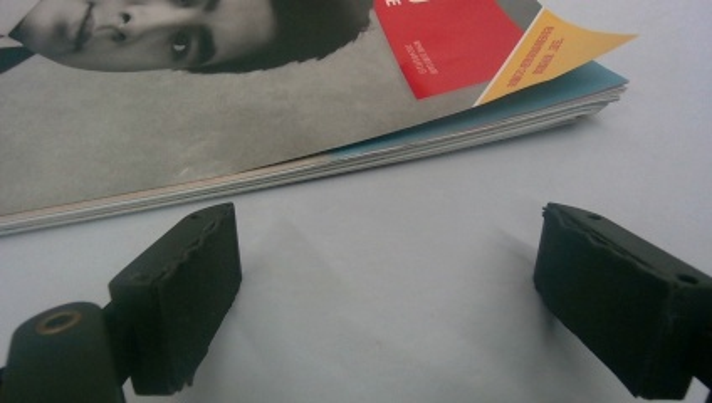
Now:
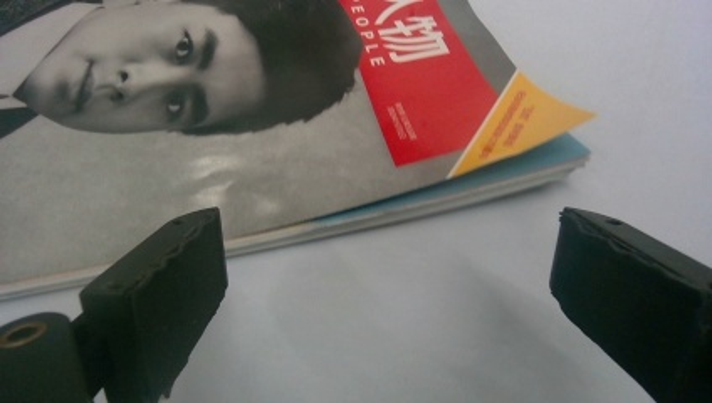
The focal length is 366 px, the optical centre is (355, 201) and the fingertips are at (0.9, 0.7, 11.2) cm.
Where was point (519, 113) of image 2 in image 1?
[548, 45]
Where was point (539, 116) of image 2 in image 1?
[570, 46]
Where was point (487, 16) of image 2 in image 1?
out of view
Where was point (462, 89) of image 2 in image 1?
[485, 25]
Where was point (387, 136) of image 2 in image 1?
[405, 72]
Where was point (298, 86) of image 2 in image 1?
[309, 26]
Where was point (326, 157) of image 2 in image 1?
[341, 91]
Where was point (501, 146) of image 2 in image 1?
[530, 75]
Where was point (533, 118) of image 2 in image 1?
[563, 48]
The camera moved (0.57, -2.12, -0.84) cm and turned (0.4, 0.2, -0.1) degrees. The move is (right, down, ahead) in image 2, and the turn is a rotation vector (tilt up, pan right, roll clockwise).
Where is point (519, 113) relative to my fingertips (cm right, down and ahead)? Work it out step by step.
Same point in image 1: (548, 45)
Lens distortion: small
Corrected for the turn = (548, 45) rotated by (-0.4, -0.2, 0.1) degrees = (546, 49)
Disparity in y = 49 - 113 = -64 px
Pixels from centre = 49 - 201 = -152 px
Depth = (focal length * move down - pixels from centre * move ahead) / disparity = (366 * (-2.12) - (-152) * (-0.84)) / (-64) = (-775.92 - 127.68) / (-64) = -903.6 / (-64) = 14.1 cm
Right of the camera = (x - centre x) * depth / focal length = (519 - 355) * 14.1 / 366 = 6.3 cm
Down from the camera = (y - centre y) * depth / focal length = (113 - 201) * 14.1 / 366 = -3.4 cm
From the fingertips = (right, down, depth) - fingertips = (6.3, -3.4, 14.1) - (0.9, 0.7, 11.2) = (5.4, -4.1, 2.9) cm
Would the fingertips close on that exact spot? no
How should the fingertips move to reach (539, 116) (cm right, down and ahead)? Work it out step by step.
Same point in image 1: (570, 46)
Lens distortion: small
Corrected for the turn = (570, 46) rotated by (-0.4, -0.2, 0.1) degrees = (568, 50)
Disparity in y = 50 - 116 = -66 px
Pixels from centre = 50 - 201 = -151 px
Depth = (focal length * move down - pixels from centre * move ahead) / disparity = (366 * (-2.12) - (-151) * (-0.84)) / (-66) = (-775.92 - 126.84) / (-66) = -902.76 / (-66) = 13.7 cm
Right of the camera = (x - centre x) * depth / focal length = (539 - 355) * 13.7 / 366 = 6.9 cm
Down from the camera = (y - centre y) * depth / focal length = (116 - 201) * 13.7 / 366 = -3.2 cm
From the fingertips = (right, down, depth) - fingertips = (6.9, -3.2, 13.7) - (0.9, 0.7, 11.2) = (6.0, -3.9, 2.5) cm
Would the fingertips close on that exact spot? no
